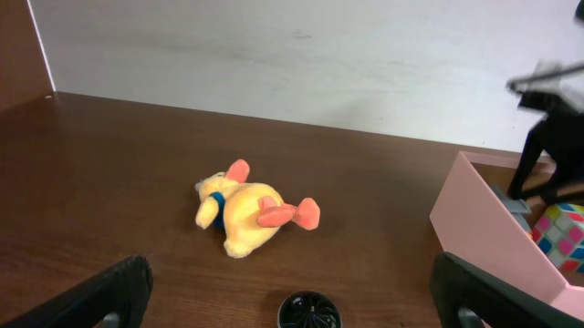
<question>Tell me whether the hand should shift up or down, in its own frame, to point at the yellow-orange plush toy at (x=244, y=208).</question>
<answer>Move the gripper down.</answer>
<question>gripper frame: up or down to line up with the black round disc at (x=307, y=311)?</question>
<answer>Shift down.</answer>
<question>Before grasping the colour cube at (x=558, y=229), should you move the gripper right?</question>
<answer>Yes.</answer>
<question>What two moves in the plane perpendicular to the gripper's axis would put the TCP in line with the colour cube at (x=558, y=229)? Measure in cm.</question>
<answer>It's 30.1 cm right and 13.7 cm down in the gripper's frame.</answer>
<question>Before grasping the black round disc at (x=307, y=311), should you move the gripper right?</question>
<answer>Yes.</answer>
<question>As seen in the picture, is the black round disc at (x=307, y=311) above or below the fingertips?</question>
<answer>In the picture, the black round disc at (x=307, y=311) is below the fingertips.</answer>
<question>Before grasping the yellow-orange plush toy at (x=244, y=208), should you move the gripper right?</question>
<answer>No.</answer>
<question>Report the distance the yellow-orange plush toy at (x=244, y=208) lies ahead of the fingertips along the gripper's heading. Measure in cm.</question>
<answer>The yellow-orange plush toy at (x=244, y=208): 17.7 cm.</answer>
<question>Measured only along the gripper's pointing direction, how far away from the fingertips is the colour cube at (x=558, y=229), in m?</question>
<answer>0.193 m ahead.</answer>
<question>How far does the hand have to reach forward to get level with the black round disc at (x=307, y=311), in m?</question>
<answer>About 0.093 m, forward only.</answer>
